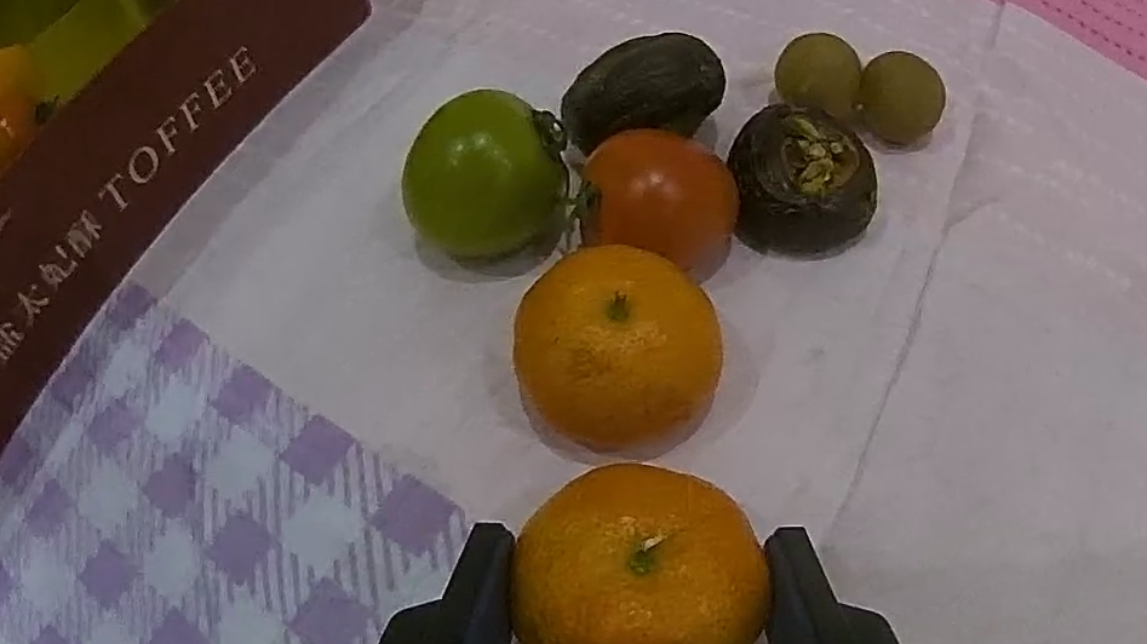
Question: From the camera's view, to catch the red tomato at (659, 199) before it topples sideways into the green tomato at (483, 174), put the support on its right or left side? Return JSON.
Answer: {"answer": "left"}

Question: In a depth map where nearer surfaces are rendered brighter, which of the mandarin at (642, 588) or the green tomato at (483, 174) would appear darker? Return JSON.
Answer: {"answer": "the green tomato"}

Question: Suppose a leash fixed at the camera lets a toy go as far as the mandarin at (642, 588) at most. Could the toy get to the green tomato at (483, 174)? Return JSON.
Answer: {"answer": "no"}

